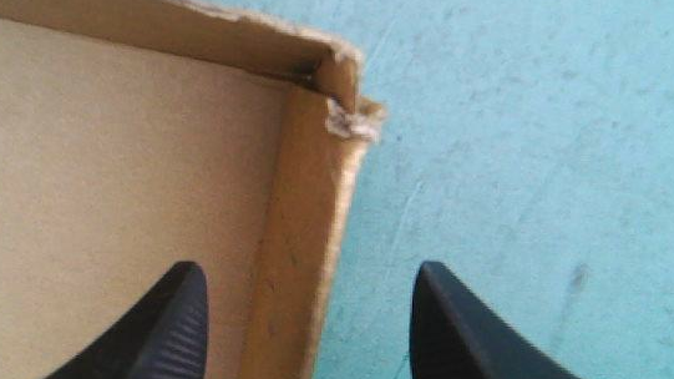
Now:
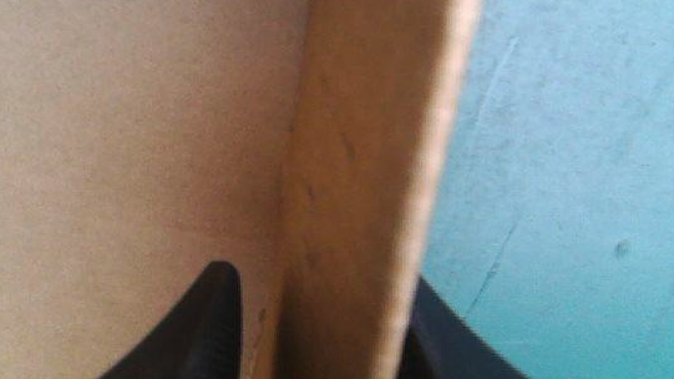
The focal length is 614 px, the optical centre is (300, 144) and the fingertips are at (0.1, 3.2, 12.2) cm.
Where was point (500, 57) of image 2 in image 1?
[410, 194]
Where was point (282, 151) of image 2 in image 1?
[254, 257]
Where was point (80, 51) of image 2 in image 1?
[111, 181]
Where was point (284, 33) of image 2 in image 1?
[257, 173]
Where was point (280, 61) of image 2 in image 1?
[254, 192]
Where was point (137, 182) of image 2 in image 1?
[143, 279]
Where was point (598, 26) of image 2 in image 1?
[477, 175]
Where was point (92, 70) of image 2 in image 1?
[119, 194]
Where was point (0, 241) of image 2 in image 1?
[33, 322]
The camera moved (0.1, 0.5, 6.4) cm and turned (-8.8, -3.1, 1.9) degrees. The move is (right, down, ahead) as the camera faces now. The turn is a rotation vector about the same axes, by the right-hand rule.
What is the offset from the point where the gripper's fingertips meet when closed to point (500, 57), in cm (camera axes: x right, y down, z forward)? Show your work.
Same point in image 1: (410, 194)
Lens distortion: small
Without the rotation = (410, 194) rotated by (8.8, 3.1, -1.9) degrees = (445, 95)
Shift in x = 445 - 500 = -55 px
Pixels from centre = 445 - 300 = 145 px
Depth = (focal length · move right - pixels from centre · move ahead) / shift = (614 · 0.1 - 145 · 6.4) / (-55) = (61.4 - 928) / (-55) = -866.6 / (-55) = 15.8 cm
Right of the camera = (x - centre x) · depth / focal length = (500 - 300) · 15.8 / 614 = 5.1 cm
Down from the camera = (y - centre y) · depth / focal length = (57 - 144) · 15.8 / 614 = -2.2 cm
Offset = (right, down, depth) - fingertips = (5.1, -2.2, 15.8) - (0.1, 3.2, 12.2) = (5.0, -5.4, 3.6) cm
Between the fingers? no
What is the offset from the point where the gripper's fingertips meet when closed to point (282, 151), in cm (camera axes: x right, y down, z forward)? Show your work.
Same point in image 1: (254, 257)
Lens distortion: small
Without the rotation = (254, 257) rotated by (8.8, 3.1, -1.9) degrees = (290, 162)
Shift in y = 162 - 151 = 11 px
Pixels from centre = 162 - 144 = 18 px
Depth = (focal length · move down - pixels from centre · move ahead) / shift = (614 · 0.5 - 18 · 6.4) / 11 = (307 - 115.2) / 11 = 191.8 / 11 = 17.4 cm
Right of the camera = (x - centre x) · depth / focal length = (282 - 300) · 17.4 / 614 = -0.5 cm
Down from the camera = (y - centre y) · depth / focal length = (151 - 144) · 17.4 / 614 = 0.2 cm
Offset = (right, down, depth) - fingertips = (-0.5, 0.2, 17.4) - (0.1, 3.2, 12.2) = (-0.6, -3.0, 5.2) cm
Between the fingers? no
